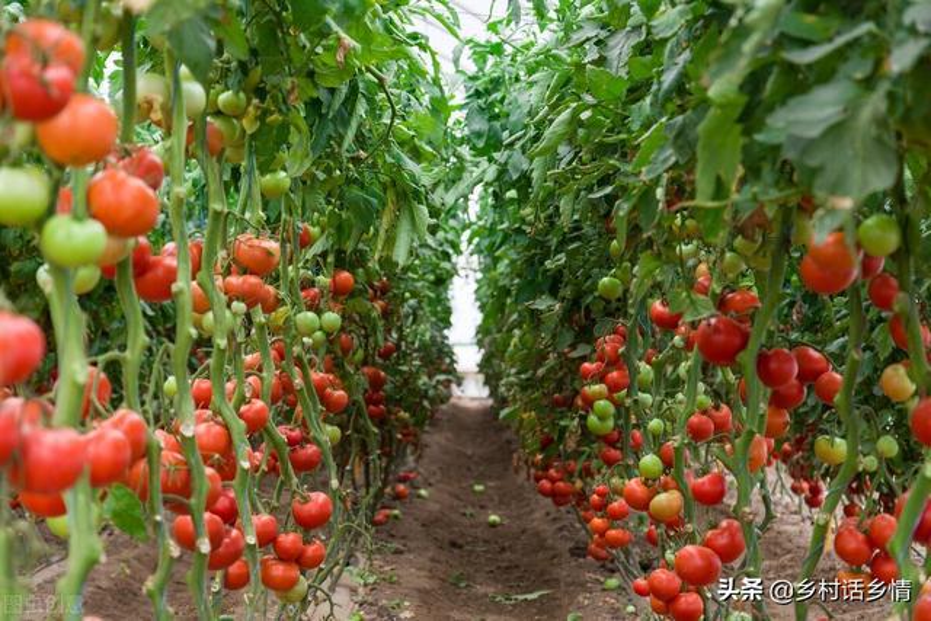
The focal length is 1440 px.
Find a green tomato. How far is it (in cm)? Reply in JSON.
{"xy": [72, 240], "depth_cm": 134.0}
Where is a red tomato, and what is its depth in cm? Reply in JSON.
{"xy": [79, 131], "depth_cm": 132.6}
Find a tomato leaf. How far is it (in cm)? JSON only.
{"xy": [125, 511], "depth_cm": 151.4}
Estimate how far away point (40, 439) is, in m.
1.304
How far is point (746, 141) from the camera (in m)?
1.537
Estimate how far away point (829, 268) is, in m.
1.558
